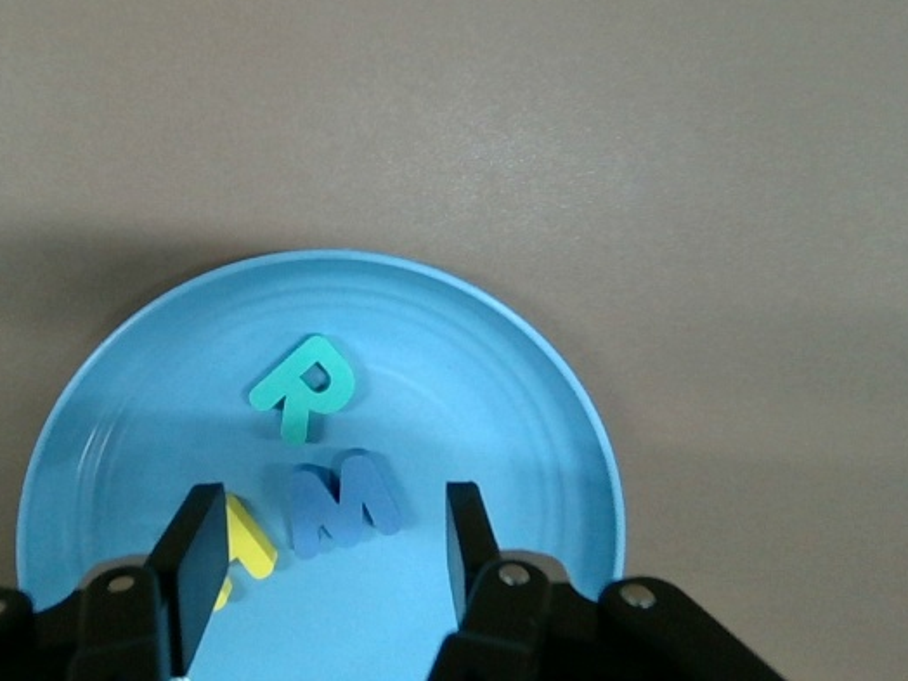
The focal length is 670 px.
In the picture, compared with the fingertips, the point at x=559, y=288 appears higher.
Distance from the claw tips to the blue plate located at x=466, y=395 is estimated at 8.2 centimetres.
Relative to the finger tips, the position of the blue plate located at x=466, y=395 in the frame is higher.
